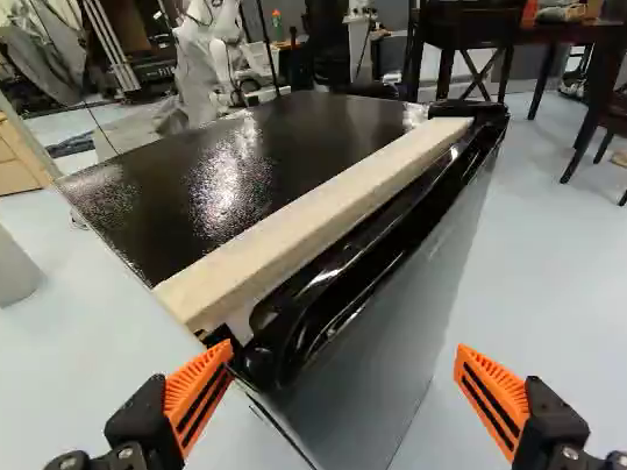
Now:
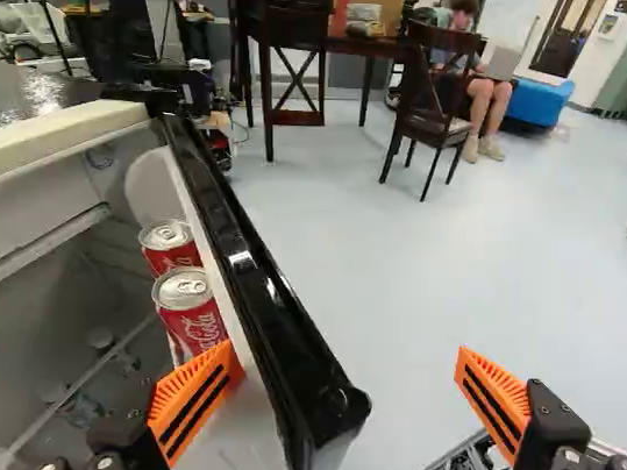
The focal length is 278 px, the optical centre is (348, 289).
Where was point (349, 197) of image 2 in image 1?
[523, 200]
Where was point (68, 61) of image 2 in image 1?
[279, 89]
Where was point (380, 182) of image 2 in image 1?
[562, 181]
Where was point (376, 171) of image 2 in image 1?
[554, 169]
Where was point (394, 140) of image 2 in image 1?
[585, 133]
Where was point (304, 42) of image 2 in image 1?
[488, 40]
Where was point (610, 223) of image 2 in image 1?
out of view
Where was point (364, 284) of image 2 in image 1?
[551, 300]
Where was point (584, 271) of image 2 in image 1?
out of view
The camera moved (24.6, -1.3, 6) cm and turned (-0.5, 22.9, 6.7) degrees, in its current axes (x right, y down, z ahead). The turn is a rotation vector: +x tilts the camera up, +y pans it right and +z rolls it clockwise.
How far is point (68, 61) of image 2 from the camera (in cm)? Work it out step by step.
Match in image 1: (279, 89)
Lens distortion: too large to triangulate
Depth ~ 152.3 cm
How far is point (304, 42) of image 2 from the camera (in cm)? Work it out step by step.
Match in image 1: (488, 40)
Lens distortion: too large to triangulate
Depth ~ 157.4 cm
